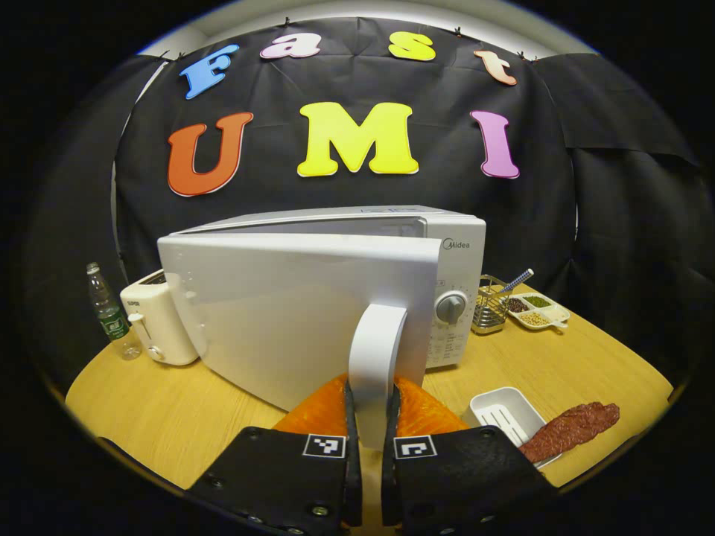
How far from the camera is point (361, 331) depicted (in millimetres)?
105

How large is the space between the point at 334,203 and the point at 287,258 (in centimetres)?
53.6

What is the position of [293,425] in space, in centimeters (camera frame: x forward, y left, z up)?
(7.8, 2.9, -7.6)

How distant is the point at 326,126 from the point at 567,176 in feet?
3.071

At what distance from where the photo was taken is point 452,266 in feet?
0.778

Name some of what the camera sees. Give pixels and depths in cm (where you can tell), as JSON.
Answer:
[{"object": "white tray", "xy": [501, 414], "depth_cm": 18.8}, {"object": "white toaster", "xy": [158, 324]}, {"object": "water bottle", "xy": [110, 313]}, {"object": "wire basket", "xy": [491, 304]}, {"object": "white microwave", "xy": [456, 250], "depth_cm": 23.1}]

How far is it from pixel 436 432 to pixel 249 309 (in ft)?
0.472

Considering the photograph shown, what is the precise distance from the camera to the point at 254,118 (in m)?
0.528

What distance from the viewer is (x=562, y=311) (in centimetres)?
37.2

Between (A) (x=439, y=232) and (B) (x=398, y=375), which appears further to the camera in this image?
(A) (x=439, y=232)

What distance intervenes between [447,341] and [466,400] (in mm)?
96

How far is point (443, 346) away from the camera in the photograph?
280 mm

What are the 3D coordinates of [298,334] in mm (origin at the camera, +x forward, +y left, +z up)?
(143, 38, -48)

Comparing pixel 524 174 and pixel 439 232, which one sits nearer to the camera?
pixel 439 232

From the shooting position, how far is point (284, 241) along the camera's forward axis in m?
0.128

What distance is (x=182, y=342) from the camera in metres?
0.293

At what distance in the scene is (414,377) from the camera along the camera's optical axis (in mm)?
125

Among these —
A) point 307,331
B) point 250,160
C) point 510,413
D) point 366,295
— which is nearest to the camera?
point 366,295
